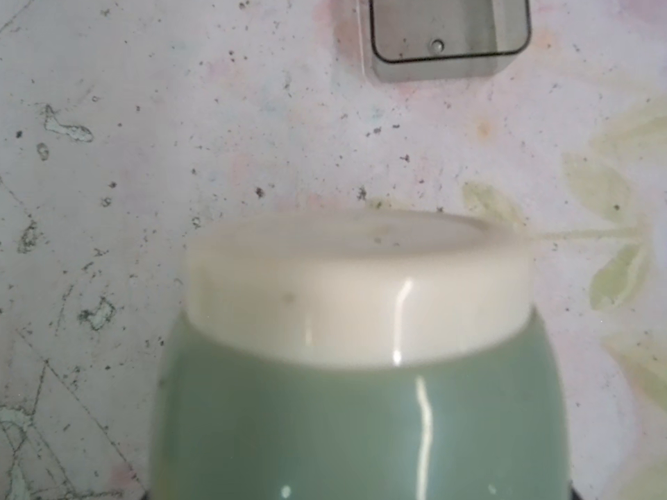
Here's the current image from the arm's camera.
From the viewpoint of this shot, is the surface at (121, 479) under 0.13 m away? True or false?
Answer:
false
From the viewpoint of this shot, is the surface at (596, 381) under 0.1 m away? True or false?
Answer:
false
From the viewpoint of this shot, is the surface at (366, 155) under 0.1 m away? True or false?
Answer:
false
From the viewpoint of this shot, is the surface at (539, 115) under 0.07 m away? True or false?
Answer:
false
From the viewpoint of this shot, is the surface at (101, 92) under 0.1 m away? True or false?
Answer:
false
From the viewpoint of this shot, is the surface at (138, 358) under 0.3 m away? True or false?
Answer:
true
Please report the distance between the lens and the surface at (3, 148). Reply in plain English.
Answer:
The surface at (3, 148) sits about 0.180 m away.
